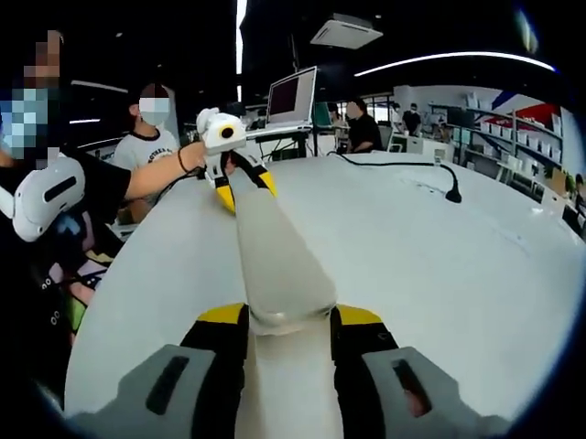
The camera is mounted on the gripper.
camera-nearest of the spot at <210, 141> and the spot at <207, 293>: spot at <207, 293>
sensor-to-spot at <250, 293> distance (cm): 11
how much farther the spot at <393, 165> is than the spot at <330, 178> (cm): 11
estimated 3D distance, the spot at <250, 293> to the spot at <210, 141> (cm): 28
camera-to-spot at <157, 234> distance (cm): 26
